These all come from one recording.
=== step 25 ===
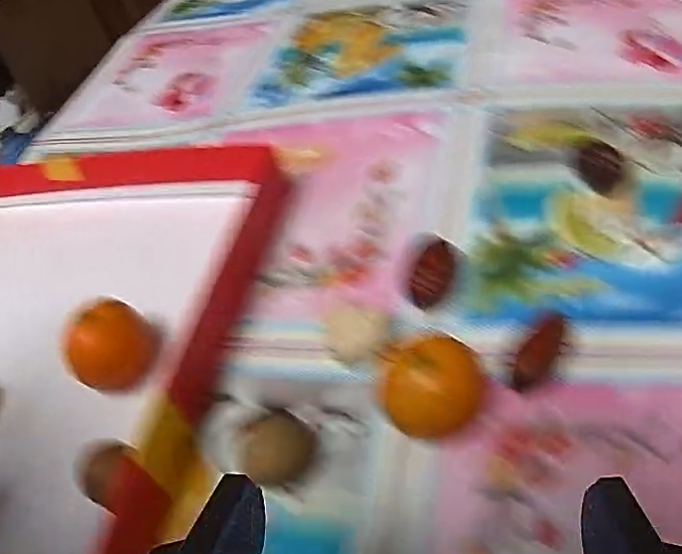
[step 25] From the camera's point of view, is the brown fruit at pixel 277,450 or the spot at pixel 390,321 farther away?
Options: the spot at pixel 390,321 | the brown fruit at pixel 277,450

the spot at pixel 390,321

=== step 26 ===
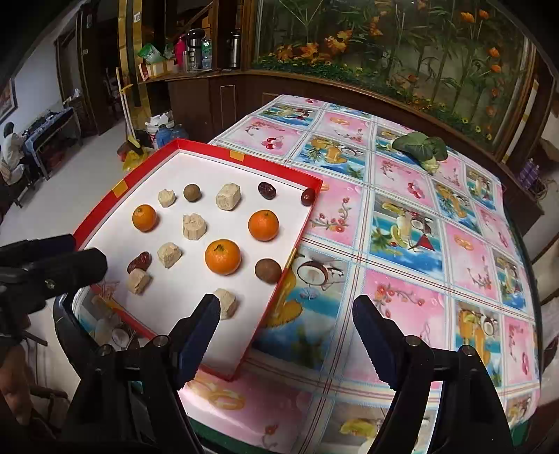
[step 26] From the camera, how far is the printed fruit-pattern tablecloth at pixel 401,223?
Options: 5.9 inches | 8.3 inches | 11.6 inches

11.6 inches

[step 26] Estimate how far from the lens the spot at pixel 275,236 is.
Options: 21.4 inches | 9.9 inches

9.9 inches

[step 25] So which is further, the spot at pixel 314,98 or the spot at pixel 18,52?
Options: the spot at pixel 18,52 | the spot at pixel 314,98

the spot at pixel 18,52

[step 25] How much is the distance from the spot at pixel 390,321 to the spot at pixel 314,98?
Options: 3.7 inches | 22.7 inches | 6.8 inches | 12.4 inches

6.8 inches

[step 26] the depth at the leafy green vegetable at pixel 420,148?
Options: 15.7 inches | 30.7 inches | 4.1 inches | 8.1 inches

15.7 inches

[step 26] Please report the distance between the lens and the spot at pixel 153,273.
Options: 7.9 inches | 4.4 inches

7.9 inches

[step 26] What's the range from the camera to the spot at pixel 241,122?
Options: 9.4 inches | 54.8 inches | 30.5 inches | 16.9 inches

16.9 inches

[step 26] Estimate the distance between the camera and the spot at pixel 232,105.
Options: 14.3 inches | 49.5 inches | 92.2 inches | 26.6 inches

49.5 inches

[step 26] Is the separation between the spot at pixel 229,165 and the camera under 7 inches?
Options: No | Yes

No

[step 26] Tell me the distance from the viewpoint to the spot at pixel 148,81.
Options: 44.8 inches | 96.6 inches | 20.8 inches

44.8 inches

